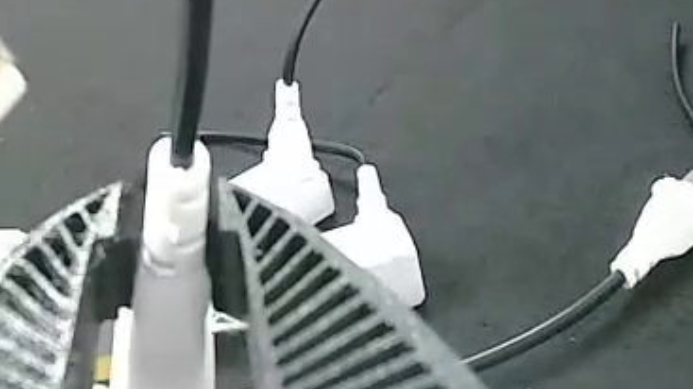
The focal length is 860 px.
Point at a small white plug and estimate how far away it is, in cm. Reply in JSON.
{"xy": [671, 225], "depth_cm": 27.7}
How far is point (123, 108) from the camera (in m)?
0.472
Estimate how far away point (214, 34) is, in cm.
52.2
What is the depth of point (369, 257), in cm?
28.4
